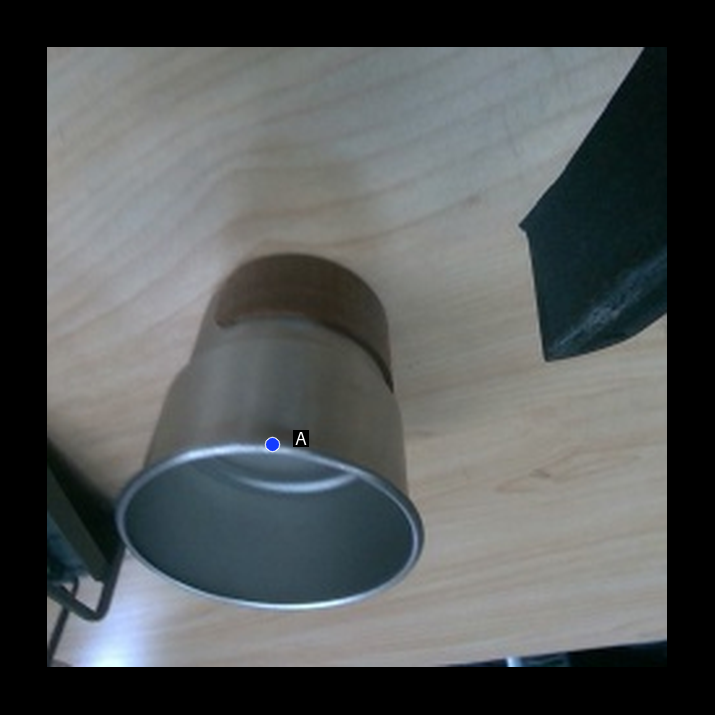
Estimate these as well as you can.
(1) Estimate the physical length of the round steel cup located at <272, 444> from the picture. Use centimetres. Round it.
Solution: 10 centimetres
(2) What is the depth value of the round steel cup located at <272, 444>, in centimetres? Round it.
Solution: 12 centimetres
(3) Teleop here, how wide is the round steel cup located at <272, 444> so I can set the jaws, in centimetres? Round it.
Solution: 7 centimetres
